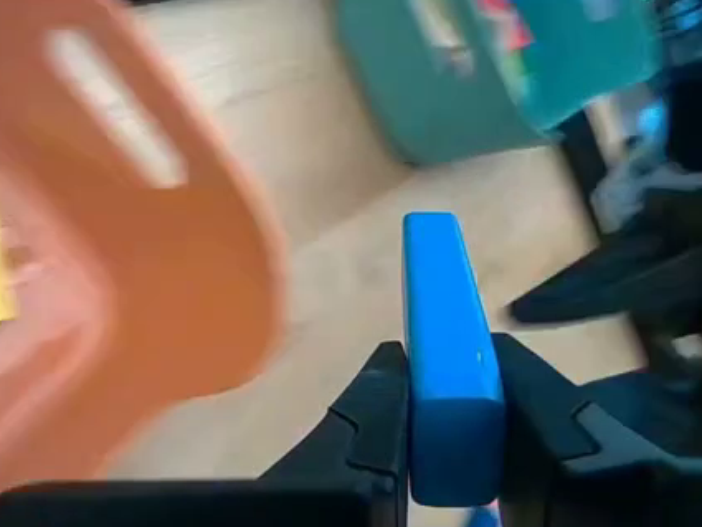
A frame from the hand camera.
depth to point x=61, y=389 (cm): 24
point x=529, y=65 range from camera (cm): 51
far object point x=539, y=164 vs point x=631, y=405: point x=539, y=164
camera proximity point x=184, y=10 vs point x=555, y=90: point x=184, y=10
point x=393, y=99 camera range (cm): 37
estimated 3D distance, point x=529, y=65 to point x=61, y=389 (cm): 48
